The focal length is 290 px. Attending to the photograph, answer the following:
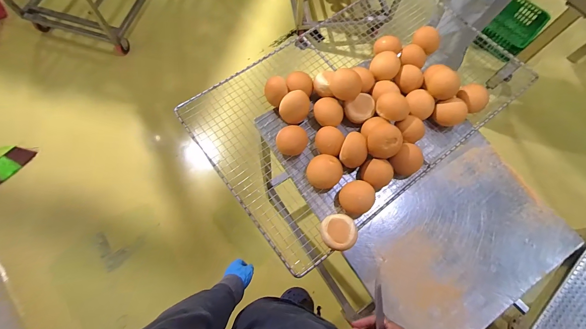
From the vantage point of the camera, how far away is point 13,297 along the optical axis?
1123 mm

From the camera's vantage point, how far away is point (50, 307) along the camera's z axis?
115.8 cm

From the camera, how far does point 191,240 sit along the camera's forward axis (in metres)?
1.486

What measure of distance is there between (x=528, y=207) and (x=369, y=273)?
0.437 meters

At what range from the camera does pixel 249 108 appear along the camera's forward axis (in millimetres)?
778

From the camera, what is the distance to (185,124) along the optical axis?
741 millimetres

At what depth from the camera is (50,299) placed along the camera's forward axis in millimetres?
1164

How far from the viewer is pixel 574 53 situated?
1.925 m

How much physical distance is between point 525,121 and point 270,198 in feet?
6.535

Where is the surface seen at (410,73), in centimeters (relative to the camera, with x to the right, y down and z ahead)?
(31.4, -24.4, 76.7)

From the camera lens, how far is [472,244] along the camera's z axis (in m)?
0.668

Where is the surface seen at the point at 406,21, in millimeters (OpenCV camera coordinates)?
(662, -832, 1675)

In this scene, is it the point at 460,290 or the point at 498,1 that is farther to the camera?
the point at 498,1

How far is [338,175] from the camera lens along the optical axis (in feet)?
2.212

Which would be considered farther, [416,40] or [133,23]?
[133,23]

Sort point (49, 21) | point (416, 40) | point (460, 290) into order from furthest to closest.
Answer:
1. point (49, 21)
2. point (416, 40)
3. point (460, 290)

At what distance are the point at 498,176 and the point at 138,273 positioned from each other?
4.818ft

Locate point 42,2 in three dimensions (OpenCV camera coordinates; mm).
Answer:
(-1409, -911, 1617)

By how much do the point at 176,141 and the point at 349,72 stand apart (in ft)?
5.655

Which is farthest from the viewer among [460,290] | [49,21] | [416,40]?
[49,21]

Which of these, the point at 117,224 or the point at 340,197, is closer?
the point at 340,197

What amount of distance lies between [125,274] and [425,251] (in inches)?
50.94

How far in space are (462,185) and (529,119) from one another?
5.327 feet
